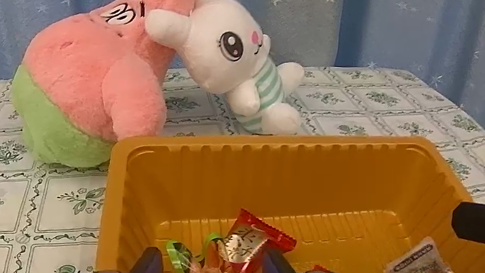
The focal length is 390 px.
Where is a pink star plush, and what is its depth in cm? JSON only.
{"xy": [99, 81], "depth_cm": 30.8}
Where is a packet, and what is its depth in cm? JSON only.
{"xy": [425, 265], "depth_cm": 25.1}
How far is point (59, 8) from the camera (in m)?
0.660
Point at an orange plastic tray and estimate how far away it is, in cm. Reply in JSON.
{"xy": [267, 144], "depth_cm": 29.3}
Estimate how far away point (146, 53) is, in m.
0.355
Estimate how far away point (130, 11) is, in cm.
36.4
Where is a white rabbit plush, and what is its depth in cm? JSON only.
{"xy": [241, 65], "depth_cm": 37.0}
